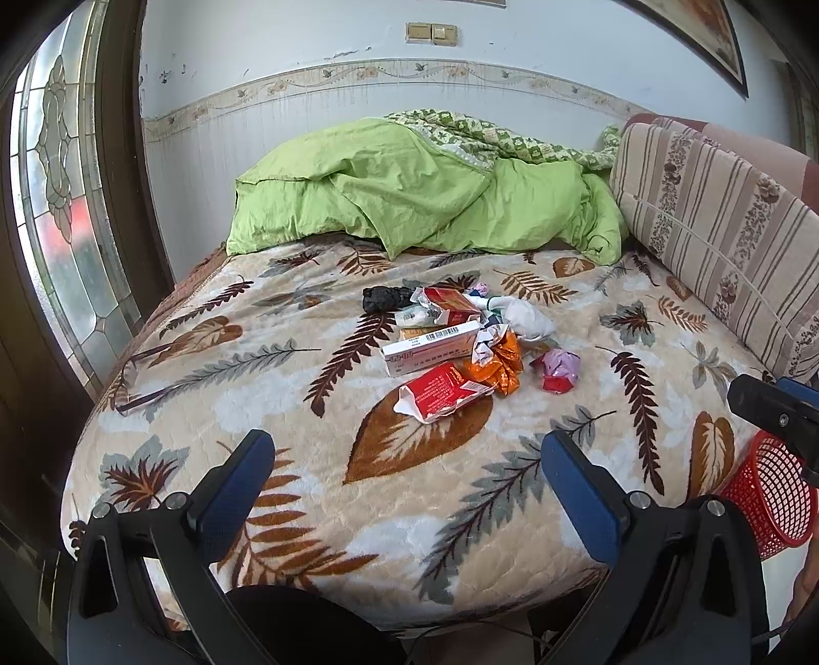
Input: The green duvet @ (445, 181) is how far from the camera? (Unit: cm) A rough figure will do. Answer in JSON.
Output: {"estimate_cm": 68}
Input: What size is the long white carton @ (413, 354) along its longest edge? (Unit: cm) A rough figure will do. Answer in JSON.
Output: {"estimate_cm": 11}
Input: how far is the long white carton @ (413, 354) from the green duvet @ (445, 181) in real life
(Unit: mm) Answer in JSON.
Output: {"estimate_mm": 527}
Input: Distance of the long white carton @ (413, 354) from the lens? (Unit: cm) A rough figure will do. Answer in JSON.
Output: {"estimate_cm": 35}
